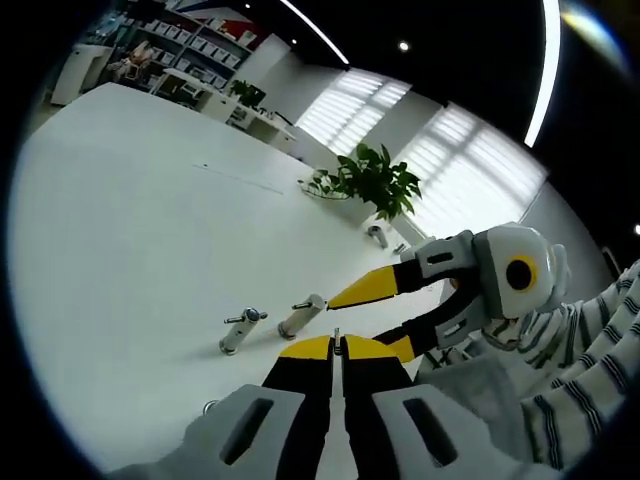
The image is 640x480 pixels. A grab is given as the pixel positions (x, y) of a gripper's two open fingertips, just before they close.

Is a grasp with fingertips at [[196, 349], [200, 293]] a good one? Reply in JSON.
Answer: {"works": false, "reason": "misses"}

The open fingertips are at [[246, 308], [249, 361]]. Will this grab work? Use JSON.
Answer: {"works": true}

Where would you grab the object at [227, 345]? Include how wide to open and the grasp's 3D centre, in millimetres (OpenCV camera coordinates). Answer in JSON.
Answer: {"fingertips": [[235, 315], [241, 350]], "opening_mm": 35, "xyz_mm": [-80, 74, 155]}

